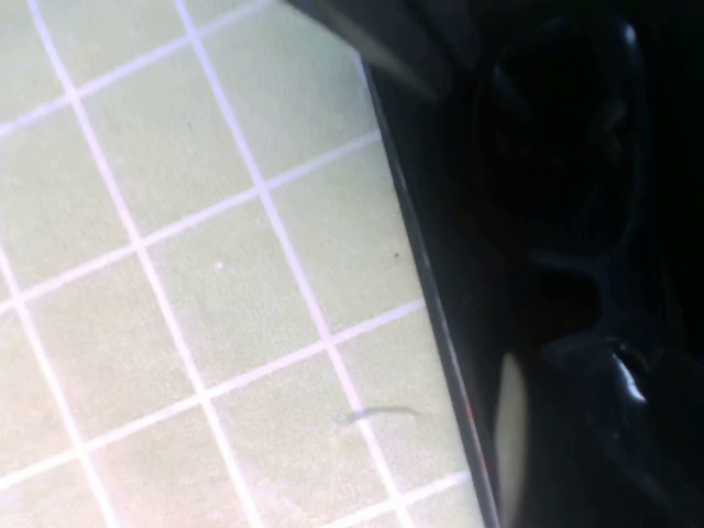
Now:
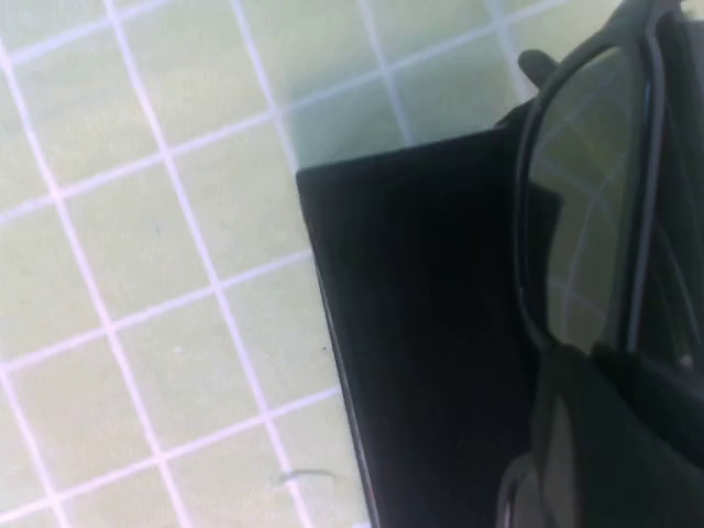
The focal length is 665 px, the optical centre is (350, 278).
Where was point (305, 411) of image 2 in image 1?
[374, 334]
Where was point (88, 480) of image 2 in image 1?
[122, 427]
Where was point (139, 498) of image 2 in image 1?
[181, 447]
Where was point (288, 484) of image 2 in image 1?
[359, 424]
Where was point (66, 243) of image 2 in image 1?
[86, 148]
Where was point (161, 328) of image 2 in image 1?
[198, 241]
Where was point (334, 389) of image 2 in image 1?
[414, 304]
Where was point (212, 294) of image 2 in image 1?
[257, 197]
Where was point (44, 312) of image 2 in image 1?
[64, 231]
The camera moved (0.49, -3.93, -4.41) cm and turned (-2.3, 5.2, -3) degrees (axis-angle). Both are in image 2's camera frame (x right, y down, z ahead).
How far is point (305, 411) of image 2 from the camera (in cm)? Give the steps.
Match in image 1: (374, 334)
Lens distortion: small
Without the rotation = (374, 334) rotated by (2.3, -5.2, 3) degrees = (311, 307)
Shift in y = 307 − 411 = -104 px
Pixels from centre = 307 − 278 = 29 px
Depth = (focal length × move down − pixels from centre × move ahead) / shift = (665 × (-3.93) − 29 × (-4.41)) / (-104) = (-2613.45 − (-127.89)) / (-104) = -2485.56 / (-104) = 23.9 cm
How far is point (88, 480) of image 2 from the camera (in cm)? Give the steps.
Match in image 1: (122, 427)
Lens distortion: small
Without the rotation = (122, 427) rotated by (2.3, -5.2, 3) degrees = (47, 390)
Shift in y = 390 − 480 = -90 px
Pixels from centre = 390 − 278 = 112 px
Depth = (focal length × move down − pixels from centre × move ahead) / shift = (665 × (-3.93) − 112 × (-4.41)) / (-90) = (-2613.45 − (-493.92)) / (-90) = -2119.53 / (-90) = 23.6 cm
